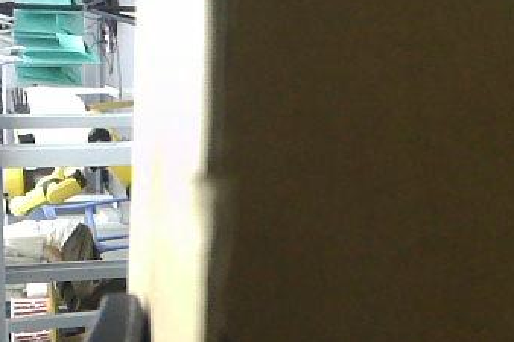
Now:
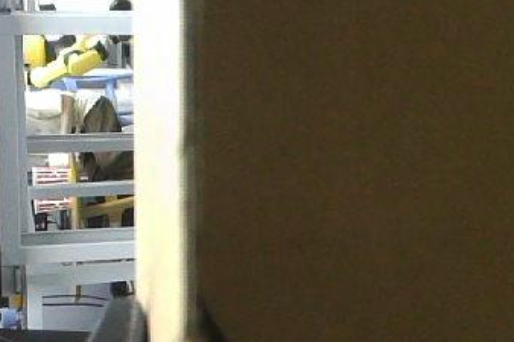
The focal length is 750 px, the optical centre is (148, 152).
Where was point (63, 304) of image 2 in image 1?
out of view
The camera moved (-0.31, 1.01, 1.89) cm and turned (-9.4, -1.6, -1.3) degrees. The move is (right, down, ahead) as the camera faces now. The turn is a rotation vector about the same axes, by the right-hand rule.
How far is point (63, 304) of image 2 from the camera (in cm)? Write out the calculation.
Same point in image 1: out of view, so can't triangulate
Estimated depth ≈ 236.9 cm
